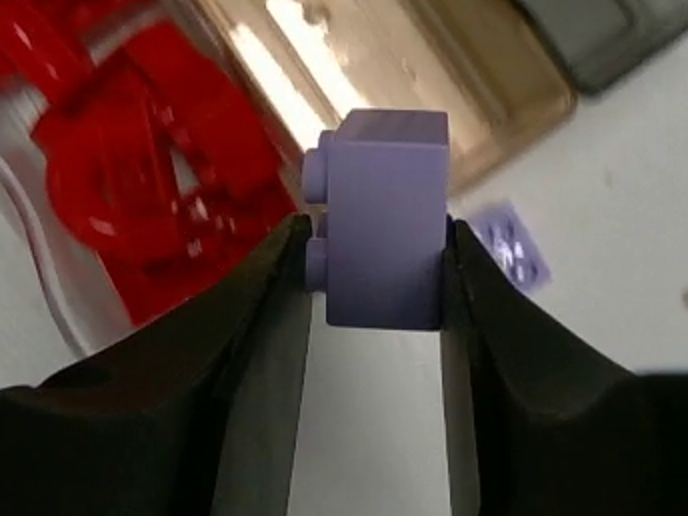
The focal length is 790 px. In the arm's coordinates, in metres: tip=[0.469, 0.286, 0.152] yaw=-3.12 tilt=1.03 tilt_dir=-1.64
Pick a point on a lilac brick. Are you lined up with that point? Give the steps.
Lilac brick: pixel (377, 169)
Going straight down, the gripper lands at: (377, 236)
Offset right in the image ≈ -0.003 m
Offset up in the image ≈ 0.010 m
Image right, in the arm's axes = (cos(yaw), sin(yaw)) = (cos(-3.12), sin(-3.12)) = (-1.000, -0.022)
Image up, in the arm's axes = (-sin(yaw), cos(yaw)) = (0.022, -1.000)
Move = offset right × image right + offset up × image up = -0.003 × (-1.000, -0.022) + 0.010 × (0.022, -1.000) = (0.003, -0.010) m
New position = tip + move = (0.469, 0.286) + (0.003, -0.010) = (0.472, 0.276) m
Length of the move = √(0.003² + (-0.010)²) = 0.010 m
Lined up (within 0.02 m)? 0.010 < 0.02, so yes
